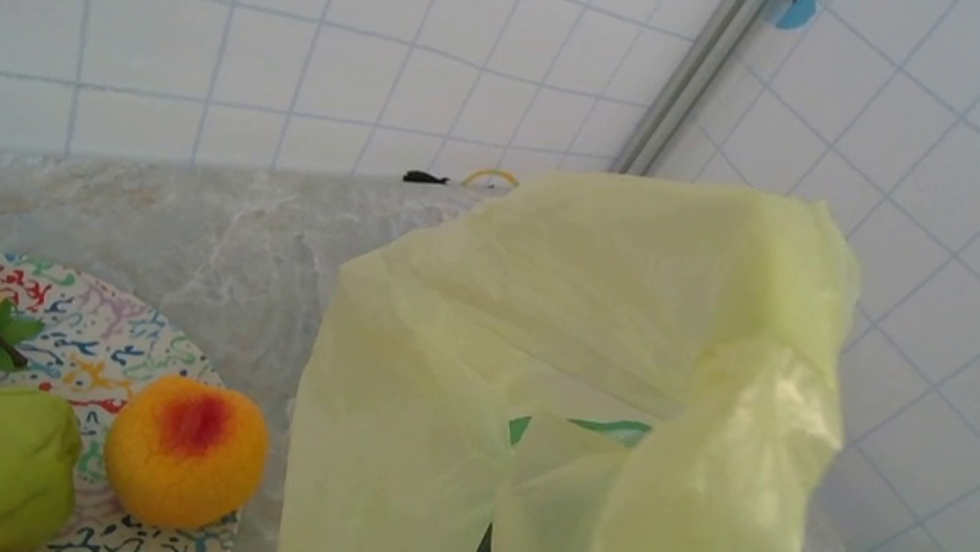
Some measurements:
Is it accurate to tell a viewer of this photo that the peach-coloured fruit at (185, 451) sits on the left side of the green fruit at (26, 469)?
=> no
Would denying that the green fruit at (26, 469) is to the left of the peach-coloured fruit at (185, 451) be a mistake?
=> yes
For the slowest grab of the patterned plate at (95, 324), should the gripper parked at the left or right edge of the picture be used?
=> right
